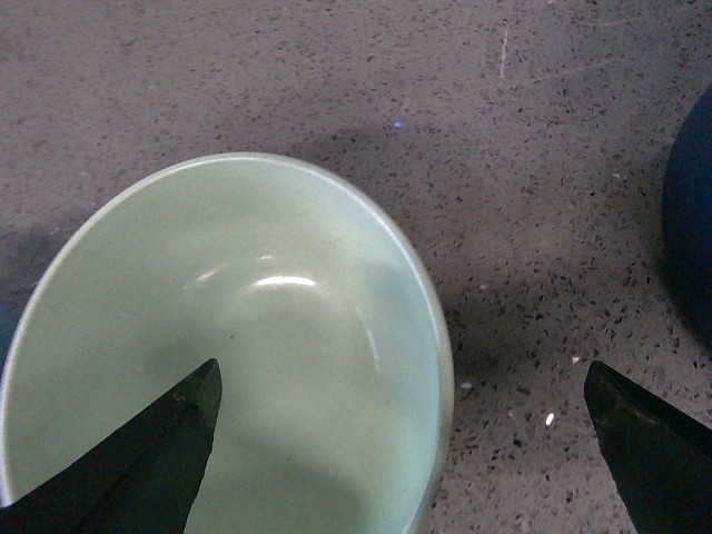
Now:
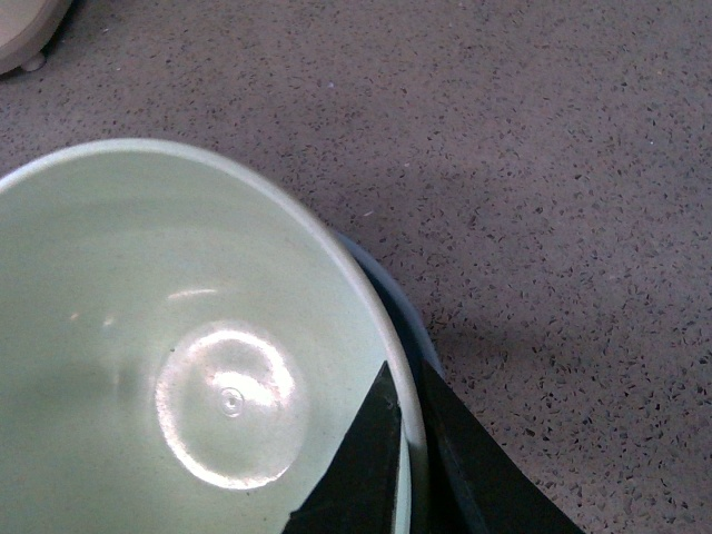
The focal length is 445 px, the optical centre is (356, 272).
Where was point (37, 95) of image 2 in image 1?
out of view
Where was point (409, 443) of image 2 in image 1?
moved
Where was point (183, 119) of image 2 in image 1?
out of view
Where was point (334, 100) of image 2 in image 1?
out of view
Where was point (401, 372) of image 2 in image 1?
moved
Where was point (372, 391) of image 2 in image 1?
on the gripper
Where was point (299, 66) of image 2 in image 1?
out of view
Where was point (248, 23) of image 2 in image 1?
out of view
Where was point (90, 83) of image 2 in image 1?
out of view
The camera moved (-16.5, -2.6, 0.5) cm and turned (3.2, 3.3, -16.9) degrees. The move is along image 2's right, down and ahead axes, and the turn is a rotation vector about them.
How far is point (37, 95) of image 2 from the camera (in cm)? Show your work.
Same point in image 1: out of view, so can't triangulate
Depth by eye: about 23.2 cm
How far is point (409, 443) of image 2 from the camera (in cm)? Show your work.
Same point in image 1: it moved, so can't triangulate
Depth by eye: about 7.6 cm
